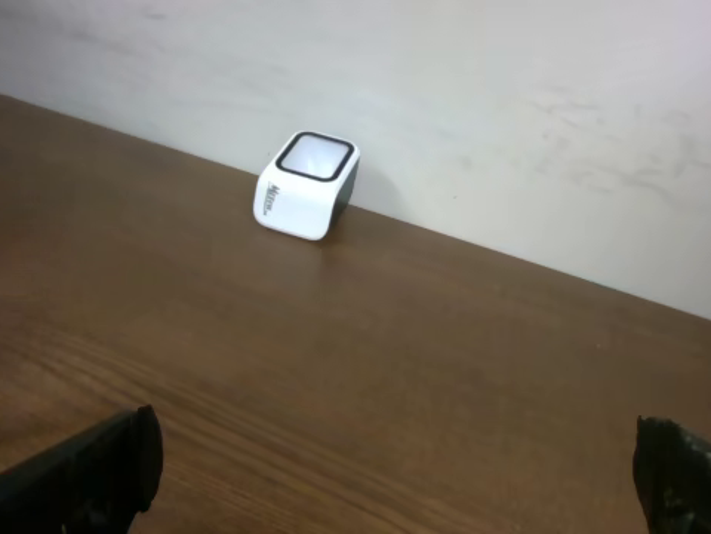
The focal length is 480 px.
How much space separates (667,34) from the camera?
18.31 inches

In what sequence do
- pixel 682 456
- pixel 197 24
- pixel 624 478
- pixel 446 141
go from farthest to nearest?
pixel 197 24, pixel 446 141, pixel 624 478, pixel 682 456

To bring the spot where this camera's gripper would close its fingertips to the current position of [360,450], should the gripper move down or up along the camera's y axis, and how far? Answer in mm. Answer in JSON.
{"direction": "down", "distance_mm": 83}

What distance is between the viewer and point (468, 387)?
380 millimetres

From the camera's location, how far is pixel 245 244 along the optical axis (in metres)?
0.520

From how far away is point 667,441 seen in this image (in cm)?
8.1

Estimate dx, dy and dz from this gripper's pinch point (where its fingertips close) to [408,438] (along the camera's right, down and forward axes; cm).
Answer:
(3.0, 8.2, 23.0)

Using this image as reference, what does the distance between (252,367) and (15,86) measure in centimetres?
72.5

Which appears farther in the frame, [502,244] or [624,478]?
[502,244]

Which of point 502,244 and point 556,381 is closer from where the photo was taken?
point 556,381

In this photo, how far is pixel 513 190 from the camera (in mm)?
585

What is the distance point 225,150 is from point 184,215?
7.37 inches

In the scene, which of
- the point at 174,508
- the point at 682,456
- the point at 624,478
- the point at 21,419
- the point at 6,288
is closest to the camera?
the point at 682,456

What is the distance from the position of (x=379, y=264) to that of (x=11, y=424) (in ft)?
1.139

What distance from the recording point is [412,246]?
0.586 metres

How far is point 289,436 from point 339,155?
1.171 feet

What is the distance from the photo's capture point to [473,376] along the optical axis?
1.292ft

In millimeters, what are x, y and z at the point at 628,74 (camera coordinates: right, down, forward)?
(292, -205, 492)

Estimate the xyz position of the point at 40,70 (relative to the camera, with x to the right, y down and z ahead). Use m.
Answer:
(-0.478, -0.299, 0.758)

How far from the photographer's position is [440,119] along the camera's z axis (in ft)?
1.904

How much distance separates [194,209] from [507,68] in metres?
0.393

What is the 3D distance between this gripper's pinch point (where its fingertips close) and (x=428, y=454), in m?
0.242

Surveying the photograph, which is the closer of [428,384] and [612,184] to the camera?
[428,384]

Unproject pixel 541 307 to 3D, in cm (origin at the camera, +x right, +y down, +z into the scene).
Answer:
(20.4, 4.5, 51.4)

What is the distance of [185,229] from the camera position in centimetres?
52.6

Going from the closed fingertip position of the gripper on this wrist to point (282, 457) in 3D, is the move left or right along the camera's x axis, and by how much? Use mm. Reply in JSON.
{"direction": "left", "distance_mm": 50}

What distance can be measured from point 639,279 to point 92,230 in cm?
62.1
